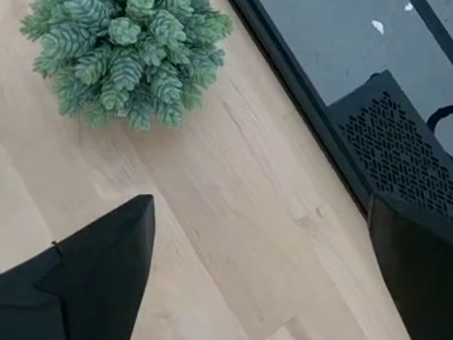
Query: How far forward, along the gripper's axis, is the pale-green spiky ball from the tips of the jaws? Roughly is fine.
Result: 164 mm.
Query: Compute the up-down displacement of the pale-green spiky ball from the gripper's pointing axis in the gripper's frame. Roughly is fine.
Result: 32 mm up.
Query: Relative to my fingertips, how far to the side is the pale-green spiky ball? Roughly is fine.
Result: 69 mm left.
